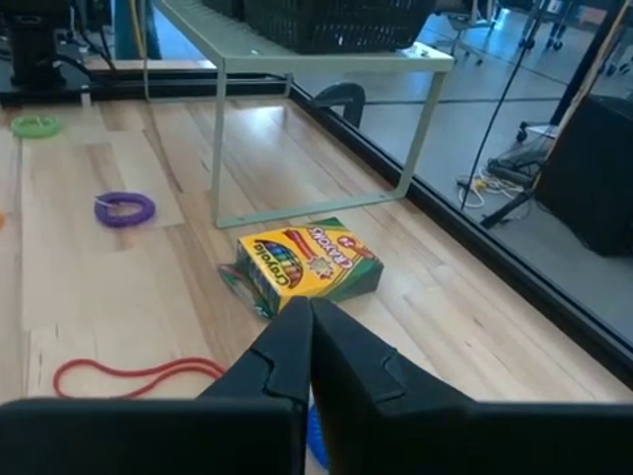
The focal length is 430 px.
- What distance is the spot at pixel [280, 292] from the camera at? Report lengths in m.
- 0.303m.
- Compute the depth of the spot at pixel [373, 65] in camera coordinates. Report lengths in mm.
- 370mm.
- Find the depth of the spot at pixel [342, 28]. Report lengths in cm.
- 33.8cm.
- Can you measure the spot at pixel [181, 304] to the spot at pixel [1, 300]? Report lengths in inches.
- 4.9in.
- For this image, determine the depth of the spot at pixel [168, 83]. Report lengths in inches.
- 24.0in.
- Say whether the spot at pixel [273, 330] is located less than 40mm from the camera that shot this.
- No.
